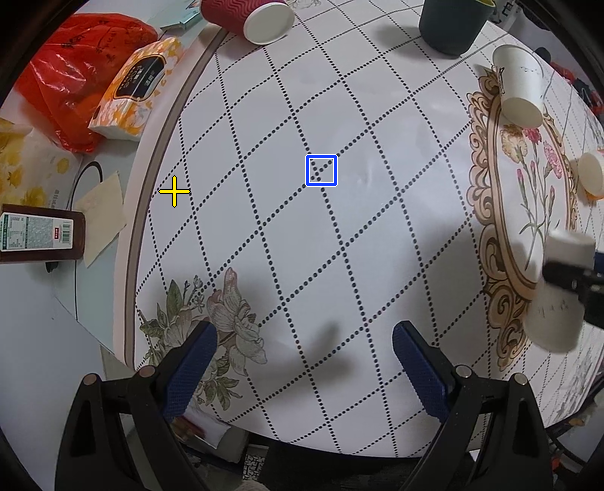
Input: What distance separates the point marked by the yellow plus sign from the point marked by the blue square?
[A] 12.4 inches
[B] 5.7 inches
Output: B
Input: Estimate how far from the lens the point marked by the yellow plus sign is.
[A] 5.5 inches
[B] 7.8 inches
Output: B
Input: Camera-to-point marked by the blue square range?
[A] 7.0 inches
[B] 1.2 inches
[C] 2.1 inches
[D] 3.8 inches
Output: A
